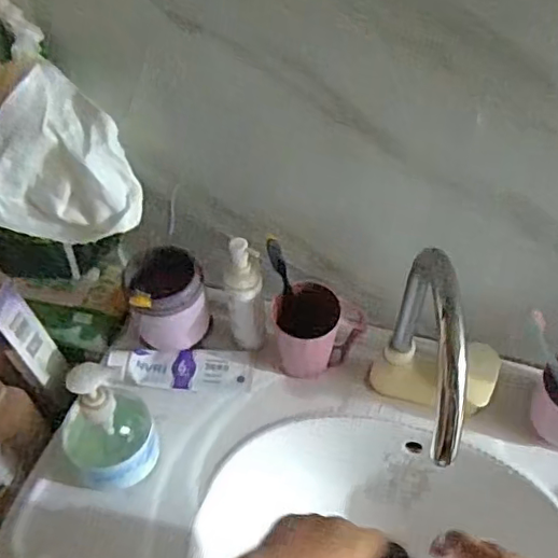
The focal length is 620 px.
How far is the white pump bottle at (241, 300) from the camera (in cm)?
71.5
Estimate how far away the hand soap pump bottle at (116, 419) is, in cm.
60.7
